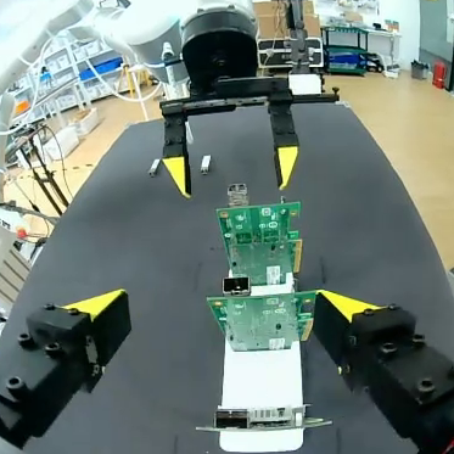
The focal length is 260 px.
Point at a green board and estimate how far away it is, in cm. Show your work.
Location: (262, 244)
Opposite edges: (225, 248), (301, 242)
Size in pixels = √((301 − 225)² + (248 − 242)²) = 76 px
Real size ≈ 6.7 cm
Distance from the camera = focal length × real size / size in pixels = 260 × 6.7 / 76 = 22.9 cm
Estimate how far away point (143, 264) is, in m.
0.352
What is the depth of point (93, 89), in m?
3.904
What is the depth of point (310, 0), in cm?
261.5
